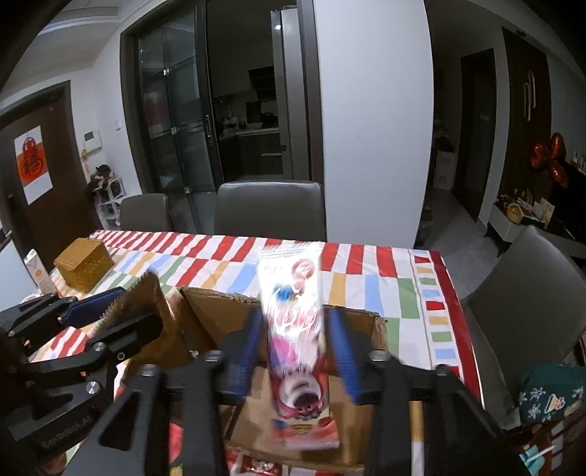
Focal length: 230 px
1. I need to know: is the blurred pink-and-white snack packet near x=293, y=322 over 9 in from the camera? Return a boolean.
False
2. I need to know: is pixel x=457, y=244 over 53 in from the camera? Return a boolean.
True
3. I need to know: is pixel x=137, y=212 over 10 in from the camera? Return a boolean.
True
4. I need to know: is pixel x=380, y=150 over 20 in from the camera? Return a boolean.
True
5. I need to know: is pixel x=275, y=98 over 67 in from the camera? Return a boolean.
True
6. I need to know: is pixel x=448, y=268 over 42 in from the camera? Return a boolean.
True
